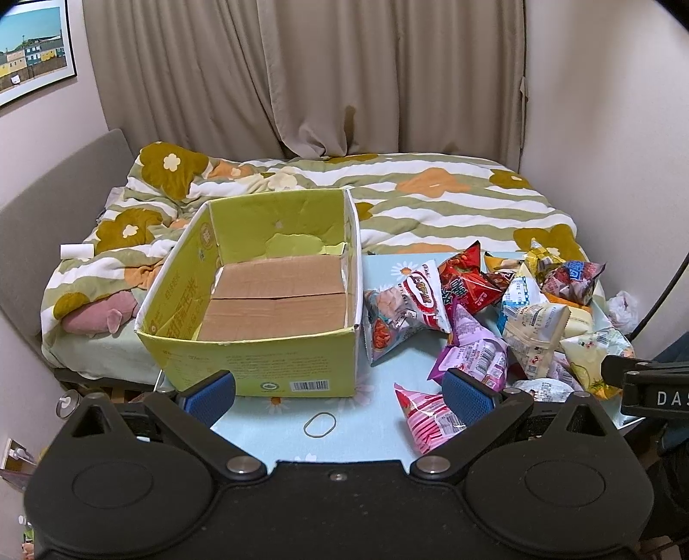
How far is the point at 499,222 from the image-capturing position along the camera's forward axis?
0.94 m

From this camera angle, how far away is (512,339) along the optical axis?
1.038ft

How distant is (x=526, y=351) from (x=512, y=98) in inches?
58.72

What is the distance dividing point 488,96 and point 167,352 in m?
1.65

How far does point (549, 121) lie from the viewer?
1040mm

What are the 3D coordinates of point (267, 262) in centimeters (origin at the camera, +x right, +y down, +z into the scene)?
(-12.6, -6.5, 54.6)

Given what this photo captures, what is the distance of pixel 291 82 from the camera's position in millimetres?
1168

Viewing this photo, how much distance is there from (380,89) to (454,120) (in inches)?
15.55

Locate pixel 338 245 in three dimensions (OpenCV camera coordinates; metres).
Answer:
(-0.003, -0.093, 0.555)

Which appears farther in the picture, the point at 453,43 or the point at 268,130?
the point at 268,130

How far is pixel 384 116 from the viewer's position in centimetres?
133.3

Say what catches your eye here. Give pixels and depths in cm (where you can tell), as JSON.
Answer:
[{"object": "grey padded headboard", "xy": [56, 180]}, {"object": "bed", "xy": [431, 203], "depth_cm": 102.5}, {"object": "light blue table", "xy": [379, 414], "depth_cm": 35.0}]

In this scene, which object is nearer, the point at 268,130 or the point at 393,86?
the point at 393,86

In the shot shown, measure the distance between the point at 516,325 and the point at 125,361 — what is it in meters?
0.97

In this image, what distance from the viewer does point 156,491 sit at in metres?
0.05

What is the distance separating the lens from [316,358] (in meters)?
0.30

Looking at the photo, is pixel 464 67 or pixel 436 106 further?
pixel 436 106

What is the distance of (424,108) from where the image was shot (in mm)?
1319
